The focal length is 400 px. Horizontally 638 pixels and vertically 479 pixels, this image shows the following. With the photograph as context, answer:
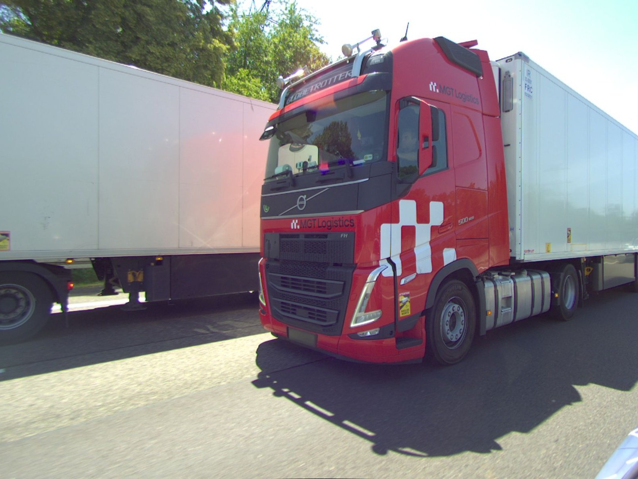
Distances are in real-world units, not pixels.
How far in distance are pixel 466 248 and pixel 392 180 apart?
1335mm

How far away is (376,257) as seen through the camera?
4369 mm

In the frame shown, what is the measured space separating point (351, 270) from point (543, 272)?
3620 mm

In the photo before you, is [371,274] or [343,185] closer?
[371,274]

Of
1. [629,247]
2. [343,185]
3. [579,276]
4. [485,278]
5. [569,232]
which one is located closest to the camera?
[343,185]

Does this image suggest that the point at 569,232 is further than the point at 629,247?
No

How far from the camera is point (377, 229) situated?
435 centimetres

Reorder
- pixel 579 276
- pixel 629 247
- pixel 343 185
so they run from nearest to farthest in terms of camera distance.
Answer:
pixel 343 185 → pixel 579 276 → pixel 629 247

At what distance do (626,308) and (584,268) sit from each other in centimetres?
148

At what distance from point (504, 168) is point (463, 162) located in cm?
101

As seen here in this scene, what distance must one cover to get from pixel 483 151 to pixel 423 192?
4.61 feet

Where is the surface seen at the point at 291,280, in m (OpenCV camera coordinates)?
(-0.40, 0.57, 5.76)

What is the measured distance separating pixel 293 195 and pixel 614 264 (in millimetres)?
7876

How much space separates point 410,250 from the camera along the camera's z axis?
4189 mm

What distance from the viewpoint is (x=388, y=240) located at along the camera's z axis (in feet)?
13.9

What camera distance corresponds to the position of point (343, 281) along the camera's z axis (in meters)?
4.79

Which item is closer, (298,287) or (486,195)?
(486,195)

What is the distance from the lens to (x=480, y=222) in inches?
197

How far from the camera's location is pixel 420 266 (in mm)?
4176

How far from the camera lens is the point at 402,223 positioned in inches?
165

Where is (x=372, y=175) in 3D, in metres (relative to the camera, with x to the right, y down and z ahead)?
(0.60, -0.69, 4.42)

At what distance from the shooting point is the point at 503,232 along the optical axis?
17.7 feet

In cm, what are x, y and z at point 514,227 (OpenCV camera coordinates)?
(275, -16, 552)
